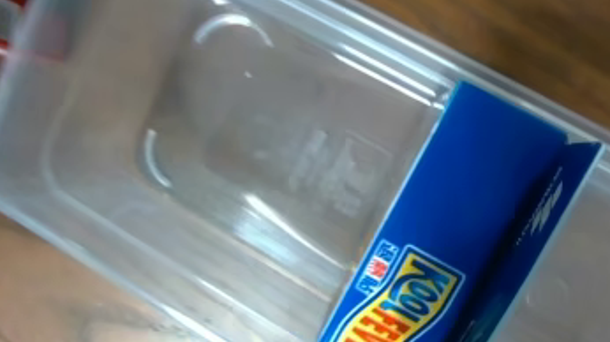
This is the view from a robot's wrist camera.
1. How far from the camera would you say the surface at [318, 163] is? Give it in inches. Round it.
12 in
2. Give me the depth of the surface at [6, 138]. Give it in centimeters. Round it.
24 cm
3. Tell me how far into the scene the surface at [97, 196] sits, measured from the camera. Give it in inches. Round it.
13 in
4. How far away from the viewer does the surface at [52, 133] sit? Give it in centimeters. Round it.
34 cm
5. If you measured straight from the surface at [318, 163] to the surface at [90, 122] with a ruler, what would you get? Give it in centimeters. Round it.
13 cm
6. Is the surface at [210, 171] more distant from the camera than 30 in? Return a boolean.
False
